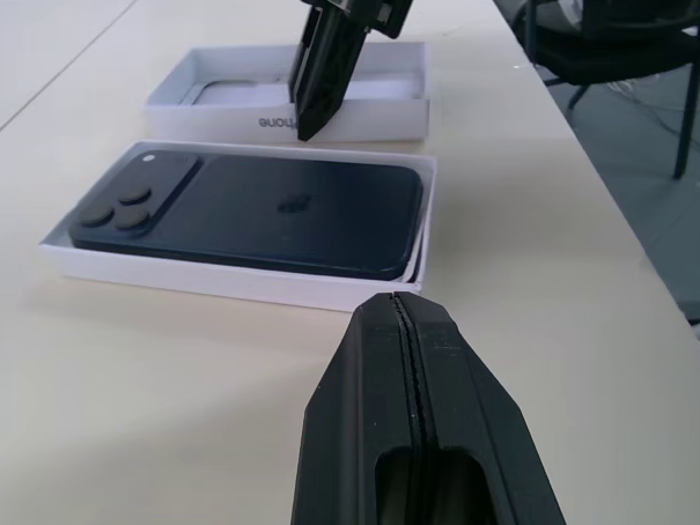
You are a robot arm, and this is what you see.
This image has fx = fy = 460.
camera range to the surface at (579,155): 25.6cm
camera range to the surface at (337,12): 22.2cm
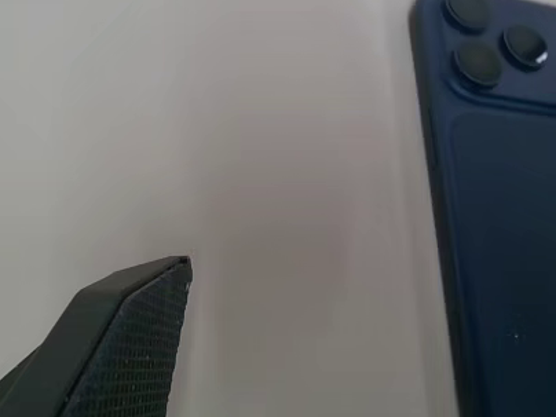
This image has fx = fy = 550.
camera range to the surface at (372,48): 16.4cm
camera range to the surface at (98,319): 7.1cm
